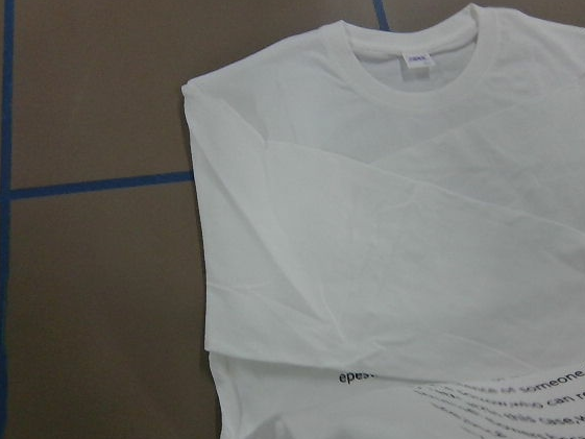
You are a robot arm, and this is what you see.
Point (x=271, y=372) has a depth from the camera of 41.2 cm.
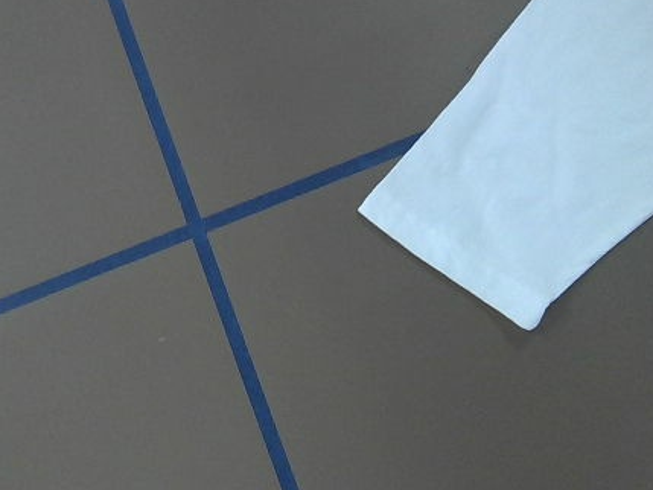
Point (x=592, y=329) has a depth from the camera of 44.4 cm.
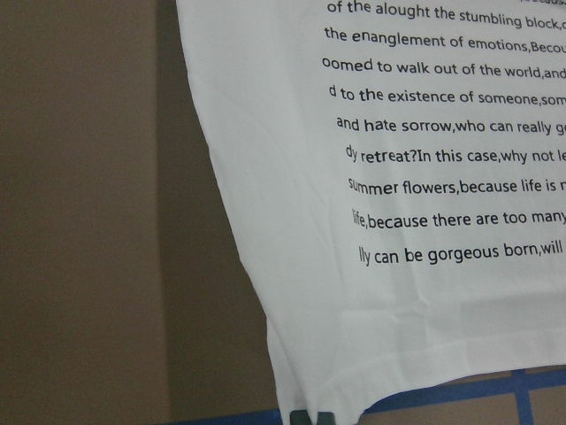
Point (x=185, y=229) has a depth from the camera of 25.1 cm.
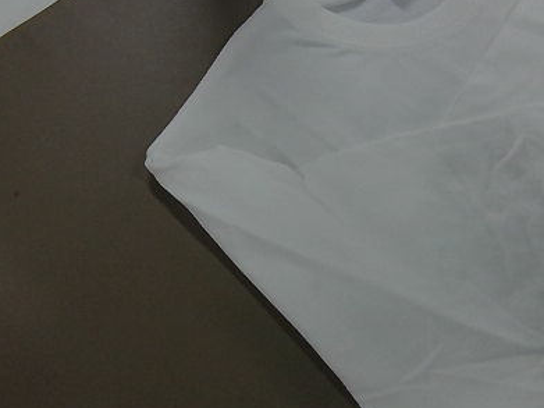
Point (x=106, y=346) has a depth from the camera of 37.6 cm.
